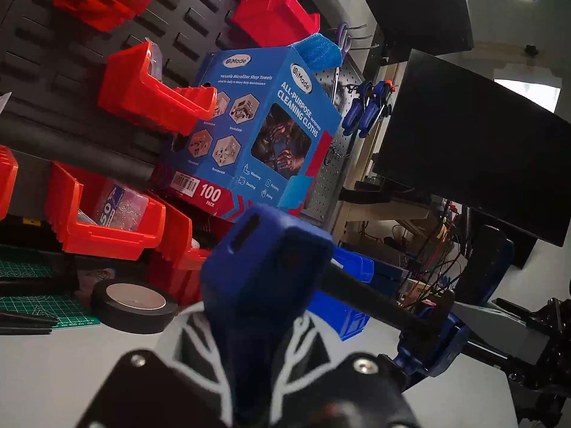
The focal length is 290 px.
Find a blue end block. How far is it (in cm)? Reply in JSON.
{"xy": [264, 260], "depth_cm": 7.9}
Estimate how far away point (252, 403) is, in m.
0.10
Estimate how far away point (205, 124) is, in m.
0.40
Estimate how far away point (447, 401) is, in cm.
40.0
